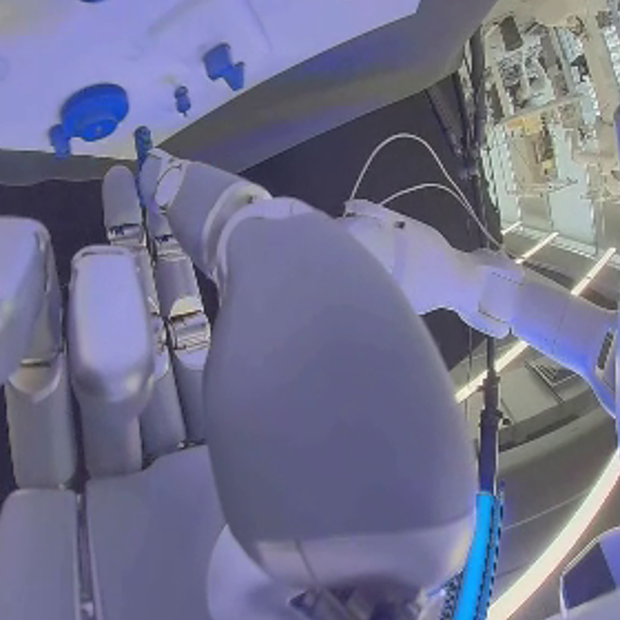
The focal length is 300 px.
**Could you estimate how far point <224, 91> is from the camera? (in mm) Number only.**
277

**Could you estimate how far the gear seen at <91, 111> is from the camera? (in mm) Number only.**
166

**Could you estimate how far point <410, 27> is from the camera? (in mm) Number only.**
288

**Could you estimate how far point <437, 85> is from the camera? (in mm) Number only.**
647

**Could you estimate how far point <184, 23> is from the camera? (in mm) Number only.**
151

**Could you estimate how far point <244, 38> is from the camera? (in mm) Number only.**
196

**Find the depth of point <466, 102>. (in mm) Number only.**
658

**How much distance separates the camera from point <368, 45>? (in mm) Number only.**
301

